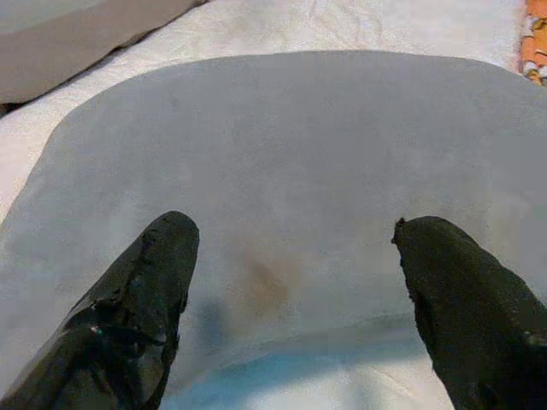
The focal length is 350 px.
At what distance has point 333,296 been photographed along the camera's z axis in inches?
6.00

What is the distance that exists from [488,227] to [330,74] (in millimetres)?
128

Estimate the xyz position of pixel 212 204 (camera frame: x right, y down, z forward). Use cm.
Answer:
(-2.9, 0.1, 16.5)

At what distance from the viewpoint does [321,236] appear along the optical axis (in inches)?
6.17

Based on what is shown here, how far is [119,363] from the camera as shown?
61 millimetres

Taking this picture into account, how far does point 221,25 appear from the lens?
2.159ft

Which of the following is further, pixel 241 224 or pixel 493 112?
pixel 493 112

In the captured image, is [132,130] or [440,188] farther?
[132,130]

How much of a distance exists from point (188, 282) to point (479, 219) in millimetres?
142

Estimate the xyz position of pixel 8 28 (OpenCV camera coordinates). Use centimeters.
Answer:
(-32.2, -21.0, 41.8)

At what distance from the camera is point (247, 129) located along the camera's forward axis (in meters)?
0.189

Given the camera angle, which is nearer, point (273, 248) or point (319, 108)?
point (273, 248)

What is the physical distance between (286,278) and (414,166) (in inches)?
3.43

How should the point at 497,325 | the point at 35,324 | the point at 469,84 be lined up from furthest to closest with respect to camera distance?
the point at 469,84
the point at 35,324
the point at 497,325

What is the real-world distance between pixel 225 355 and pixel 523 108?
23.1cm

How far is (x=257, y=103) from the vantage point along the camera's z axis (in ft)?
0.661

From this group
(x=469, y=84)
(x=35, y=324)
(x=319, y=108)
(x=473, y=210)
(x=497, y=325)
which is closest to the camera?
(x=497, y=325)

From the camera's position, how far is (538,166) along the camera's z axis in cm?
18.4

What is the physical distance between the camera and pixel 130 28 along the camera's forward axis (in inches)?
22.83

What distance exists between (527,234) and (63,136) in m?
0.264

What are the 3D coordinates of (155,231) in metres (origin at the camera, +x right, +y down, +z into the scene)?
(-0.030, 0.008, 0.086)

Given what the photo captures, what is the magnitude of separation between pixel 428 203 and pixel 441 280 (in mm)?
95

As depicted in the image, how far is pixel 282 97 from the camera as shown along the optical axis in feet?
0.669
